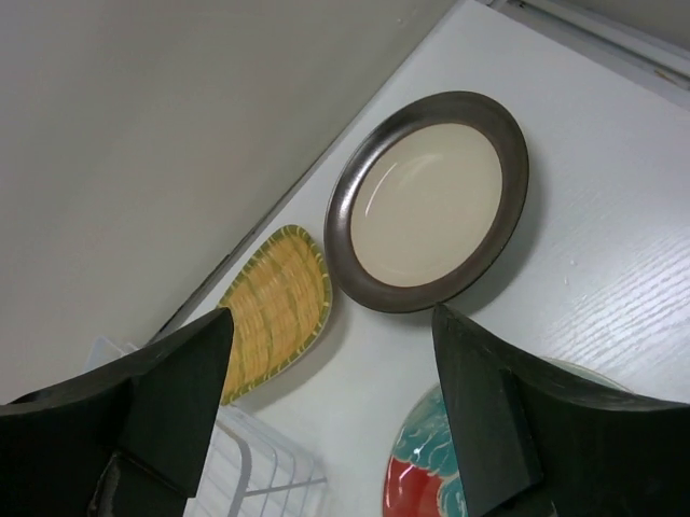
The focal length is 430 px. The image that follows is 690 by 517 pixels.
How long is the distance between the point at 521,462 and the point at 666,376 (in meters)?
0.241

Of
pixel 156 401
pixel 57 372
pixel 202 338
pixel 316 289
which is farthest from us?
pixel 57 372

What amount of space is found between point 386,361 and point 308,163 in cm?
32.9

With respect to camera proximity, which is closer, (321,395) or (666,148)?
(666,148)

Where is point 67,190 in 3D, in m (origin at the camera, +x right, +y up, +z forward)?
(-0.340, 0.087, 0.512)

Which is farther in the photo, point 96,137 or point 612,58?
point 96,137

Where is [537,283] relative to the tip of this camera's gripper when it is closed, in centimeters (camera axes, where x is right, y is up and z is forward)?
(15.1, 0.2, 17.5)

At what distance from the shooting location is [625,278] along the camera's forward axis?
0.285 m

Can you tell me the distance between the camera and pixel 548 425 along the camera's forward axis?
2.63 inches

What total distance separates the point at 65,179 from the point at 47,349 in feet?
1.056

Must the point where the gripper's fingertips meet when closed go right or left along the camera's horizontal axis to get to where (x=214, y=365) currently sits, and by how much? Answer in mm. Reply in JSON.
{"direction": "left", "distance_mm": 35}

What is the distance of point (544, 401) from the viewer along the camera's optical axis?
0.070m

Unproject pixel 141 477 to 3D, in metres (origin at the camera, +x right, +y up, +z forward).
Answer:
(-0.041, -0.043, 0.084)

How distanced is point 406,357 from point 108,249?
0.450 meters

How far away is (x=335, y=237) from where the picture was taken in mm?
465

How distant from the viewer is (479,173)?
392mm

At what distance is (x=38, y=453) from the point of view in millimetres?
56

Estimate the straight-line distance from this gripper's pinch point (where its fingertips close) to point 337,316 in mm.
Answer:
307

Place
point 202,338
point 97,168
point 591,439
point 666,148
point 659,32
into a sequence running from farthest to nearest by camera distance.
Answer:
point 97,168 > point 659,32 > point 666,148 > point 202,338 > point 591,439

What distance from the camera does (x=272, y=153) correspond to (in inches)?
22.79

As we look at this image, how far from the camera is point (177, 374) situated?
10.1 cm

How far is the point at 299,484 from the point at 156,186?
1.306 feet

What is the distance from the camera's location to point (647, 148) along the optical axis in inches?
11.91

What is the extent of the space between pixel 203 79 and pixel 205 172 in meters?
0.122

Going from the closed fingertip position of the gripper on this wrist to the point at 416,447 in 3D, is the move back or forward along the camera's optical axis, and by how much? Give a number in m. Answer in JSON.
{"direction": "forward", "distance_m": 0.175}

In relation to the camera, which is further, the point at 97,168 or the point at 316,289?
the point at 97,168

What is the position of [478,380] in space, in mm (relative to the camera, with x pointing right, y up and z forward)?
(31, -28, 101)
